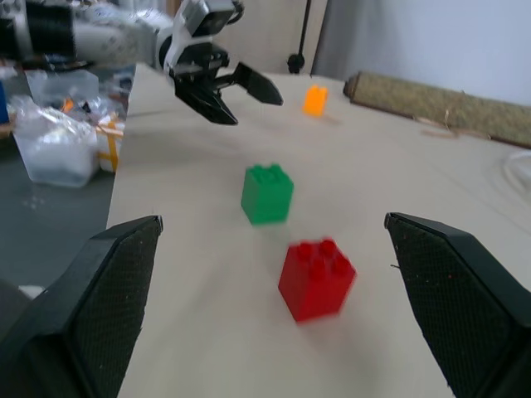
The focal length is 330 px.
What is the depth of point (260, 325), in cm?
19.5
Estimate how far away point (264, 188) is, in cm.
26.2
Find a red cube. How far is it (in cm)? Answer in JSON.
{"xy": [318, 277], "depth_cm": 18.7}
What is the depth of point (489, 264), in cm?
6.8
